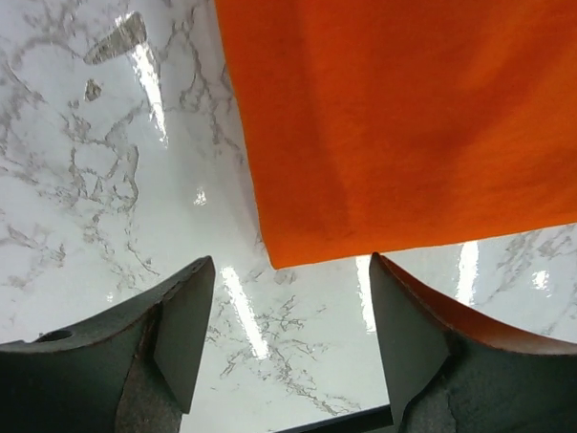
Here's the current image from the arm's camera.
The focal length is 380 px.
- Quick one: depth of the spot at pixel (244, 82)?
a) 6.8 cm
b) 13.5 cm
c) 3.4 cm
- b
- Estimate the camera's range to the spot at pixel (320, 336).
a) 80.3 cm
b) 44.1 cm
c) 24.2 cm
d) 13.3 cm
- c
- Say how far the spot at pixel (320, 336) is from the spot at pixel (491, 59).
a) 18.0 cm
b) 8.2 cm
c) 39.5 cm
- a
- Compute the norm of the vector from the spot at pixel (500, 217) to the spot at pixel (203, 66).
a) 32.2 cm
b) 14.7 cm
- b
- closer to camera: the spot at pixel (500, 217) or the spot at pixel (203, 66)?
a) the spot at pixel (500, 217)
b) the spot at pixel (203, 66)
- b
- Estimate the camera's range to the spot at pixel (46, 156).
a) 5.9 cm
b) 9.5 cm
c) 15.3 cm
- c
